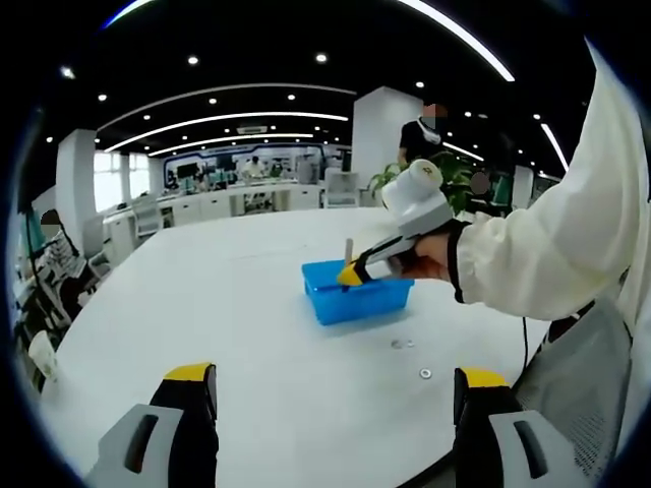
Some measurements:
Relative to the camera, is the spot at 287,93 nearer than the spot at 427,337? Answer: No.
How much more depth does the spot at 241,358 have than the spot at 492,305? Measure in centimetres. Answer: Depth difference is 5.4 centimetres.
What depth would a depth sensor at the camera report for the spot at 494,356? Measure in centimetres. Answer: Roughly 23.5 centimetres.
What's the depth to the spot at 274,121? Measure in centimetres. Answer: Roughly 440.7 centimetres.
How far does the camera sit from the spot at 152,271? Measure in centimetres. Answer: Estimated at 43.2 centimetres.
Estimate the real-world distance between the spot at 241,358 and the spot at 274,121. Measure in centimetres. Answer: Close to 577.0 centimetres.
